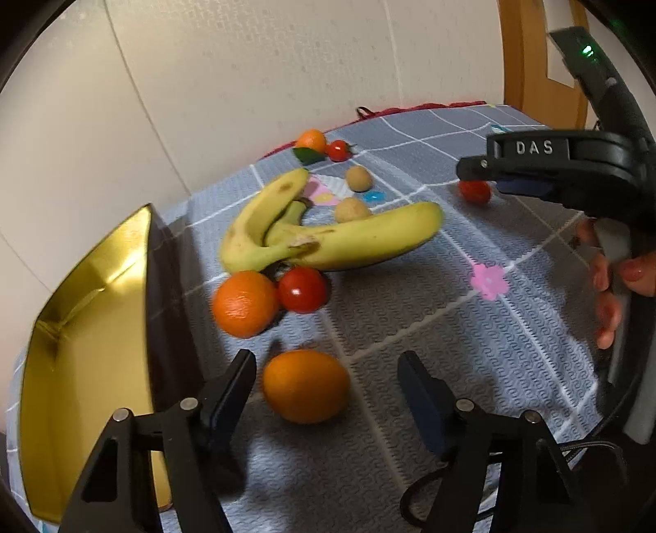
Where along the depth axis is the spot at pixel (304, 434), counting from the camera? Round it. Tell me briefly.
11cm or so.
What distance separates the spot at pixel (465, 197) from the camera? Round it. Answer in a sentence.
I'd say 19cm.
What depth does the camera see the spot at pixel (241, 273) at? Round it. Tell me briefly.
Roughly 14cm from the viewpoint.
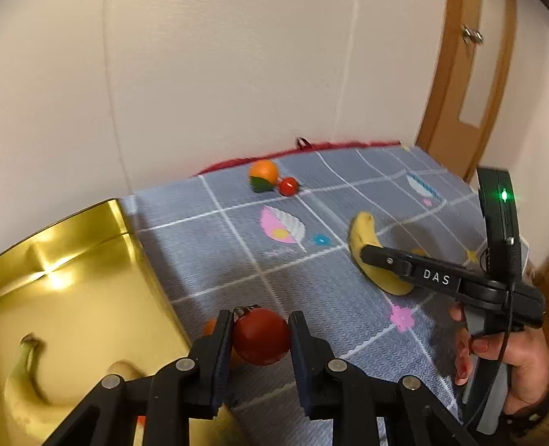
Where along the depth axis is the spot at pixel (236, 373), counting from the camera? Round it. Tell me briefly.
16cm or so.
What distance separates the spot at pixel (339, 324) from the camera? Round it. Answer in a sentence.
I'd say 20cm.
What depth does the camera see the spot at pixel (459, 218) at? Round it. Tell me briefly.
Roughly 37cm from the viewpoint.
